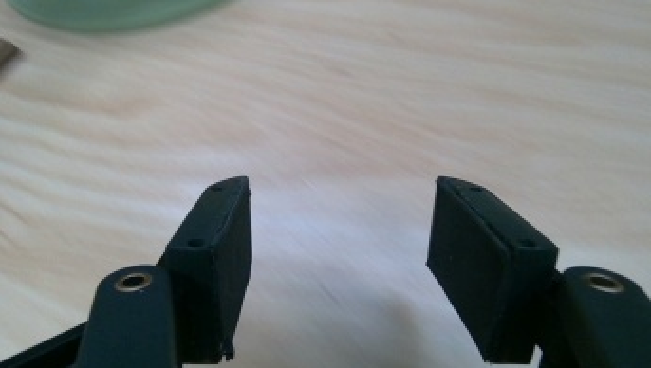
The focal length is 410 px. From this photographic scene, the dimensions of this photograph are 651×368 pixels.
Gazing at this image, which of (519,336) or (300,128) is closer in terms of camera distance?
(519,336)

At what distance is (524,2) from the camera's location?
0.21 meters

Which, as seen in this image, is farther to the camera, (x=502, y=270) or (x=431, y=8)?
(x=431, y=8)

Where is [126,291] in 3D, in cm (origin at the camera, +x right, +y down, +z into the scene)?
(-3.2, 1.7, 6.5)

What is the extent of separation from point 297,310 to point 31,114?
0.470ft

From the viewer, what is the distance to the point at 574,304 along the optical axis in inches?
2.56

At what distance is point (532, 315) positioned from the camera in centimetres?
7.5

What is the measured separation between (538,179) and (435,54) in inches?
2.88

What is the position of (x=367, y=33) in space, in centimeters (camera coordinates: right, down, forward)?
(2.0, -7.1, 19.8)

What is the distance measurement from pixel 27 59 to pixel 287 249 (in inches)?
6.36

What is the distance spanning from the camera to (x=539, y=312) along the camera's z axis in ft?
0.25

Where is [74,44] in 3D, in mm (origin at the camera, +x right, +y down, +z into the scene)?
(-122, -68, 196)

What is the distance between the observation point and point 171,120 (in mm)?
168

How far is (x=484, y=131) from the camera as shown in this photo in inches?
6.45

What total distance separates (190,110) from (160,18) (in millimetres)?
64

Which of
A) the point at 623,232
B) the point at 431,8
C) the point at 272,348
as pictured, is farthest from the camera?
the point at 431,8

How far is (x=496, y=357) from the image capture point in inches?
3.08

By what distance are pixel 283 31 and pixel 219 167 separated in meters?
0.08

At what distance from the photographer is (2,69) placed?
0.611 ft

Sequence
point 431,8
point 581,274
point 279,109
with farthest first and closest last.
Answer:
point 431,8, point 279,109, point 581,274

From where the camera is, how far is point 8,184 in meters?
0.15

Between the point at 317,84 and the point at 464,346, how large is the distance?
116mm

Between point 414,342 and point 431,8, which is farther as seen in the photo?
point 431,8
